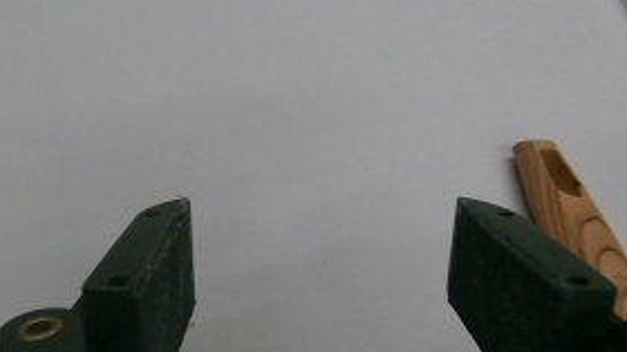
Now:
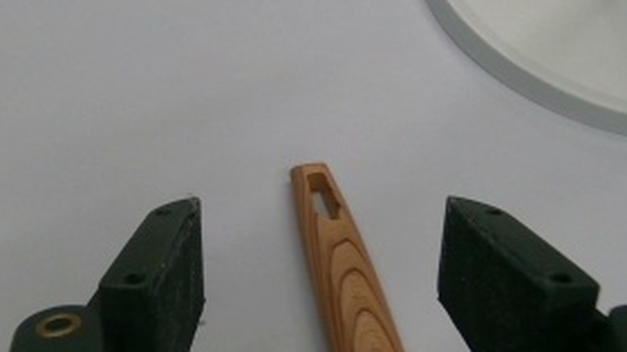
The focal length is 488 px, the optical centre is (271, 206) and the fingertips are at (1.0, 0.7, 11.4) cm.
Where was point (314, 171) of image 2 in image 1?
[545, 147]
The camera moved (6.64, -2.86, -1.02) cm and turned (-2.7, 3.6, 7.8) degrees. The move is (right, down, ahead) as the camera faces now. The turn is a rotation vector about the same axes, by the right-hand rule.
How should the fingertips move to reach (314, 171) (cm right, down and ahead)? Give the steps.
Same point in image 1: (545, 147)
Lens distortion: small
Without the rotation = (545, 147) rotated by (2.7, -3.6, -7.8) degrees = (496, 92)
Shift in x = 496 - 314 = 182 px
Pixels from centre = 496 - 271 = 225 px
Depth = (focal length * move right - pixels from centre * move ahead) / shift = (488 * 6.64 - 225 * (-1.02)) / 182 = (3240.32 - (-229.5)) / 182 = 3469.82 / 182 = 19.1 cm
Right of the camera = (x - centre x) * depth / focal length = (314 - 271) * 19.1 / 488 = 1.7 cm
Down from the camera = (y - centre y) * depth / focal length = (171 - 206) * 19.1 / 488 = -1.4 cm
From the fingertips = (right, down, depth) - fingertips = (1.7, -1.4, 19.1) - (1.0, 0.7, 11.4) = (0.7, -2.1, 7.7) cm
Would the fingertips close on that exact spot? no
